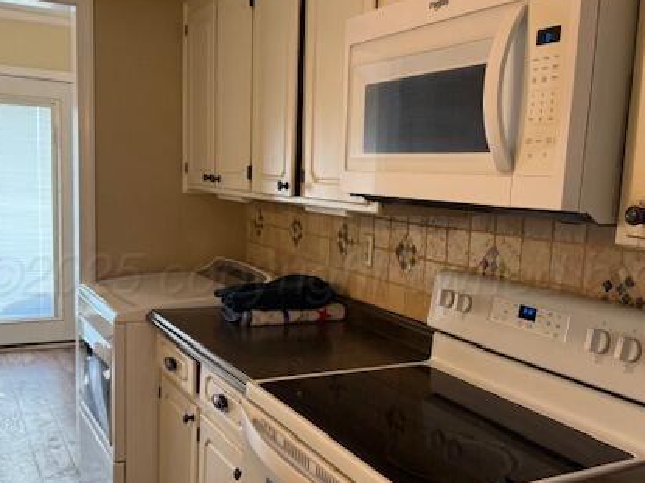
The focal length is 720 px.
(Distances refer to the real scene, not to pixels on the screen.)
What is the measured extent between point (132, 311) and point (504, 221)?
1356 millimetres

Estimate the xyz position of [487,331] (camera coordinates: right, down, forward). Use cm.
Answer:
(40, 22, 173)

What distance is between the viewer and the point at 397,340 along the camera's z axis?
222 centimetres

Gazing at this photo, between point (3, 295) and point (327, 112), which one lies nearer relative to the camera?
point (327, 112)

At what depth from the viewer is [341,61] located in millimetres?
2059

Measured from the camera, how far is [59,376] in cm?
467

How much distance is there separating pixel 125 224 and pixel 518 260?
2069 millimetres

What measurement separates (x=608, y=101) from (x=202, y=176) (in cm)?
225

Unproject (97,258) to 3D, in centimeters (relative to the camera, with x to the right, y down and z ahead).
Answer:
(-99, 8, 325)

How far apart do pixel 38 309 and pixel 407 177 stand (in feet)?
14.8

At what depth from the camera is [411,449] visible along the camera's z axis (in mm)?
1337

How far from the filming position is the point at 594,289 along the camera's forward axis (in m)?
1.57

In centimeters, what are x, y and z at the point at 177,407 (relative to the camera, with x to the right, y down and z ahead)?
(-47, 55, 238)

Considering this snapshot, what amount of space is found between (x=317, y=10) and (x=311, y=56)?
0.44 ft

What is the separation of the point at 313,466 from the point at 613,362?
0.63 m

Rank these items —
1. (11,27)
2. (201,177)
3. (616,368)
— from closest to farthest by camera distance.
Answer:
(616,368)
(201,177)
(11,27)

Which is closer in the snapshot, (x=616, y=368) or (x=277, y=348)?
(x=616, y=368)

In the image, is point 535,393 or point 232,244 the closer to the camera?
point 535,393

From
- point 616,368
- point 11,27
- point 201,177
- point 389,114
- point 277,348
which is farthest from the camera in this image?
point 11,27

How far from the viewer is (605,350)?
1.41m

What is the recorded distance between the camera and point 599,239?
1.56 meters

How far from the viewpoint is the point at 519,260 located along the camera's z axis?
1776 millimetres

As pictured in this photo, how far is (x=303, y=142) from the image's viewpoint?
7.60ft
